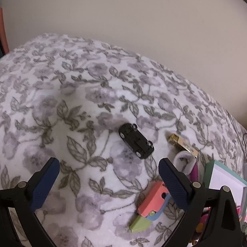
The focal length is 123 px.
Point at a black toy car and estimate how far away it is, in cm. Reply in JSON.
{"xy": [135, 140], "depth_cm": 21.1}
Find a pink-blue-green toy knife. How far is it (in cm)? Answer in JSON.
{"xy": [151, 205], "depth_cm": 15.8}
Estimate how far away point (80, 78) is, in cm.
31.2
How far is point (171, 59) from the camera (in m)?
0.378
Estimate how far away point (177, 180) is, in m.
0.075
